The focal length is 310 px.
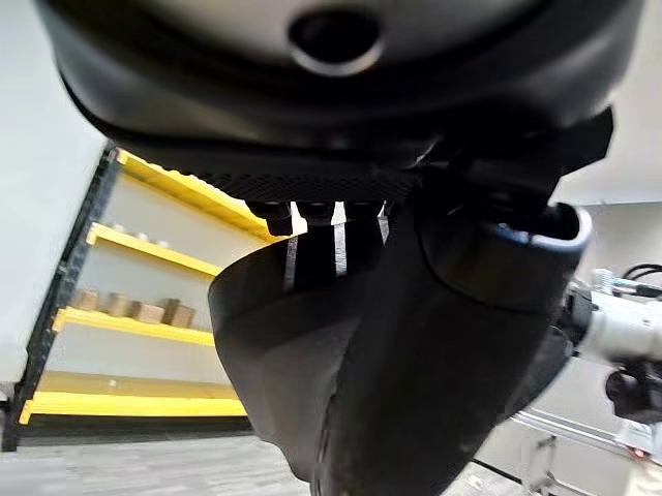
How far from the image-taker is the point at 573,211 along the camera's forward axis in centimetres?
6.2

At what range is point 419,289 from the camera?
2.61 inches

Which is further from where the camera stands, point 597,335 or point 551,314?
point 597,335

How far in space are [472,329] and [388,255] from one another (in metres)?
0.024

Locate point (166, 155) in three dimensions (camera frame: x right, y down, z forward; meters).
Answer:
(-0.036, -0.021, 0.064)

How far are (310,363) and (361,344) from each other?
47 mm

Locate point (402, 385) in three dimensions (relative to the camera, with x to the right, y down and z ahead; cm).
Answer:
(1.4, 3.0, 7.5)

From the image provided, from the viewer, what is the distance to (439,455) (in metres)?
0.084

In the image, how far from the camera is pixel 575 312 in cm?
24.8

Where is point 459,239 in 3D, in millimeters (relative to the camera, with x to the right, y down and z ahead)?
(22, -4, 61)

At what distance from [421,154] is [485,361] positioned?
4.7 centimetres

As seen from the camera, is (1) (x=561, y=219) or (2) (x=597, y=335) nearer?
(1) (x=561, y=219)

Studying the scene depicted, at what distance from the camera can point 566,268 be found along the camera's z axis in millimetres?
61

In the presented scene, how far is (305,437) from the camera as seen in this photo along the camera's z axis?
0.137 metres

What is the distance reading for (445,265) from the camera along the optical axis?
6.3 centimetres

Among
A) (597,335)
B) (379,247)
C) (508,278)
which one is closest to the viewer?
(508,278)

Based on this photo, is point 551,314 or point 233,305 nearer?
point 551,314

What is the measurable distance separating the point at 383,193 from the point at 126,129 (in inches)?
2.17

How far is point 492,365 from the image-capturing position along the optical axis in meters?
0.070

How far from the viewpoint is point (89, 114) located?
0.202ft

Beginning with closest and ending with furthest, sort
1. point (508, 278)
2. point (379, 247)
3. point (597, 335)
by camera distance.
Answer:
point (508, 278) < point (379, 247) < point (597, 335)

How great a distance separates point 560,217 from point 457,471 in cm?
7.4

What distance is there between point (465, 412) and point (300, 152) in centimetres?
7.1
